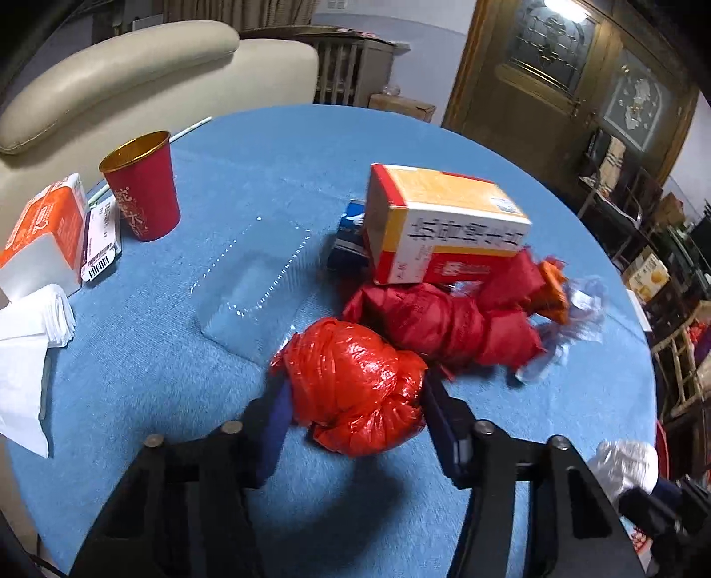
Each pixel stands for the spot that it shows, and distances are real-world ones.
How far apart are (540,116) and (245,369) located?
2.66 meters

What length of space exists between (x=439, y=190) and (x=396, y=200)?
0.03 meters

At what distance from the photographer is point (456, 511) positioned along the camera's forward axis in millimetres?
111

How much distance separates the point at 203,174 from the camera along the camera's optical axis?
269 mm

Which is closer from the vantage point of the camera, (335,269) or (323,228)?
(335,269)

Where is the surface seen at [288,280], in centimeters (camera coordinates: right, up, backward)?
(-4.6, 1.7, -18.9)

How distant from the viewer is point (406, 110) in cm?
160.4

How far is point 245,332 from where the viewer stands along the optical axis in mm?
161

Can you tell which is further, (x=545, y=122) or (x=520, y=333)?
(x=545, y=122)

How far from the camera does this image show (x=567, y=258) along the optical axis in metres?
0.27

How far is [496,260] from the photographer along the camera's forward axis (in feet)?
0.45

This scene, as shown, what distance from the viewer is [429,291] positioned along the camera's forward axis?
0.467 ft

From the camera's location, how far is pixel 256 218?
0.23 meters

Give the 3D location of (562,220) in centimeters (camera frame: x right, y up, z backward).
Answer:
(35.2, 14.3, -34.4)

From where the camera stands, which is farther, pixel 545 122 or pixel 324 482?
pixel 545 122

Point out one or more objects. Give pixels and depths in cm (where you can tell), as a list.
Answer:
- knotted orange-red plastic bag (356, 383): 10.4 cm
- clear plastic tray (253, 289)
- cream leather sofa (133, 76)

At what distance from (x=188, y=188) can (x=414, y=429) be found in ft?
1.04

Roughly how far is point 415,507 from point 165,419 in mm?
146
